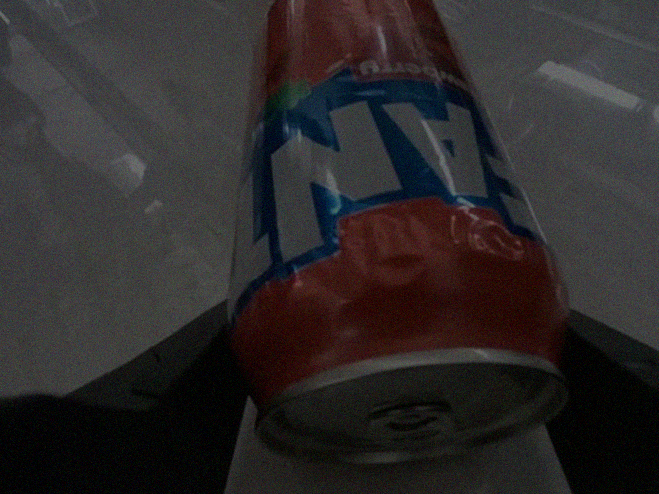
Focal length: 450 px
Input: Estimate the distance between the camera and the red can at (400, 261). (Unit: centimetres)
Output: 6.4 centimetres.
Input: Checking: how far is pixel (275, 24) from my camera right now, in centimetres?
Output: 11.6 centimetres.
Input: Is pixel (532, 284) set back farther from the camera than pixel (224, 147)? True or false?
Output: False.
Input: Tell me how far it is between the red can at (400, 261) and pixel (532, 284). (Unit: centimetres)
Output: 2.1 centimetres.
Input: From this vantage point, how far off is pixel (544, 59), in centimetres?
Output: 21.4 centimetres.
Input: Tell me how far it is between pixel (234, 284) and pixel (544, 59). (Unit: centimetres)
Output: 20.5 centimetres.
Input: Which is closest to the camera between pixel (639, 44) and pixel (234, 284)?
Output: Pixel (234, 284).
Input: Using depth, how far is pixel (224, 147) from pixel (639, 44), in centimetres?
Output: 21.0 centimetres.
